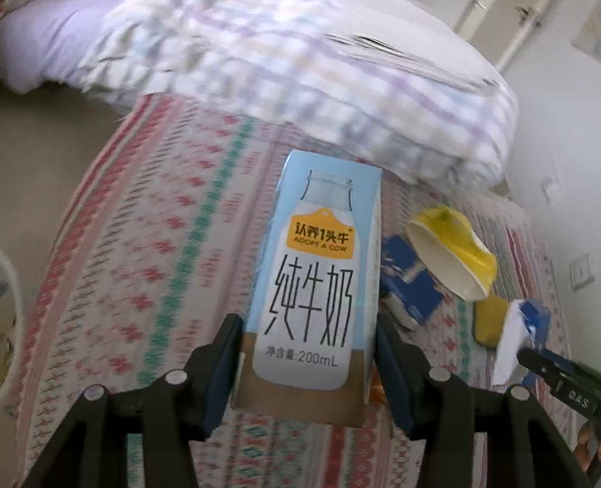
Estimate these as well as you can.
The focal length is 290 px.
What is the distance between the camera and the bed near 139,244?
23.4 cm
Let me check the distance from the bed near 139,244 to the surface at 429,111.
34.1 cm
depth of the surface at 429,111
29.0 cm
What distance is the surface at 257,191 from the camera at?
30.6 cm
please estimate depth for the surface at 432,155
31.2 cm
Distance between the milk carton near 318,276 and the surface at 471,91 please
32.9 cm
